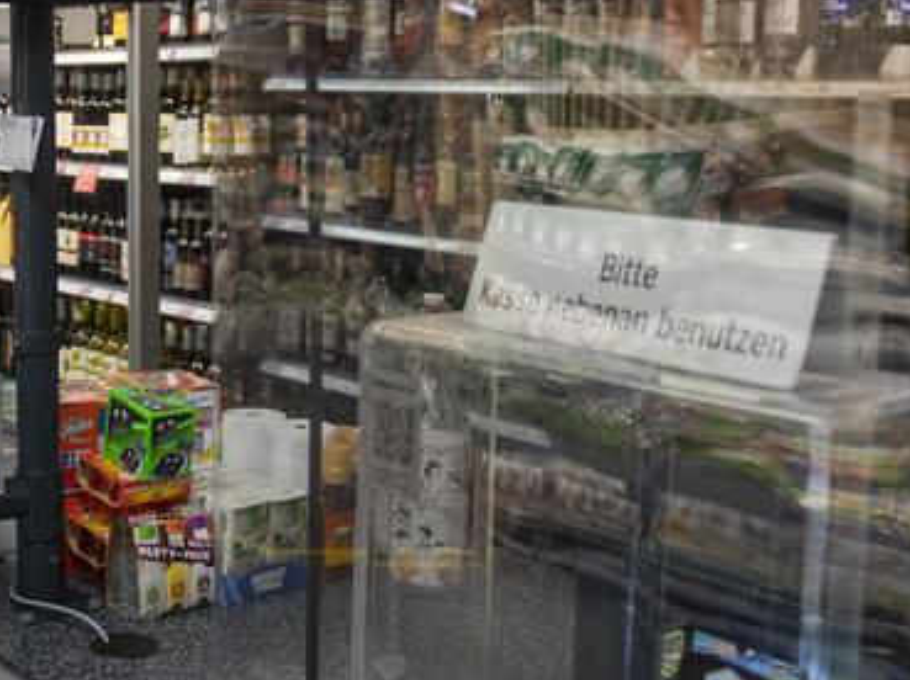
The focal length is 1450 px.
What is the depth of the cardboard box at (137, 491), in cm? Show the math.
Edge pixels: (74, 469), (189, 498)
Physical span ≈ 19.9 cm
Span in the image = √((189 - 74)² + (498 - 469)²) = 119 px
Depth = focal length × physical span / span in the image = 1450 × 19.9 / 119 = 242.5 cm
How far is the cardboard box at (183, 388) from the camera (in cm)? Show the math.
Edge pixels: (113, 376), (213, 459)
Physical span ≈ 23.6 cm
Span in the image = √((213 - 113)² + (459 - 376)²) = 130 px
Depth = focal length × physical span / span in the image = 1450 × 23.6 / 130 = 263.2 cm
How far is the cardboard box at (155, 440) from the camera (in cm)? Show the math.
Edge pixels: (101, 433), (199, 433)
Physical span ≈ 16.6 cm
Span in the image = 199 - 101 = 98 px
Depth = focal length × physical span / span in the image = 1450 × 16.6 / 98 = 245.6 cm
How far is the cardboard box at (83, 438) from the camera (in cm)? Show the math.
Edge pixels: (75, 385), (75, 490)
Physical span ≈ 19.5 cm
Span in the image = 490 - 385 = 105 px
Depth = focal length × physical span / span in the image = 1450 × 19.5 / 105 = 269.3 cm
